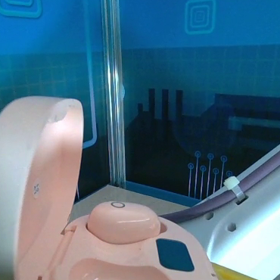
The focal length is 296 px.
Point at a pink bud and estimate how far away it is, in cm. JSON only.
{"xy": [122, 221], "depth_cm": 7.8}
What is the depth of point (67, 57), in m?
0.748
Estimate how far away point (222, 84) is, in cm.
71.4
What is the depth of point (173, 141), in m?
0.846
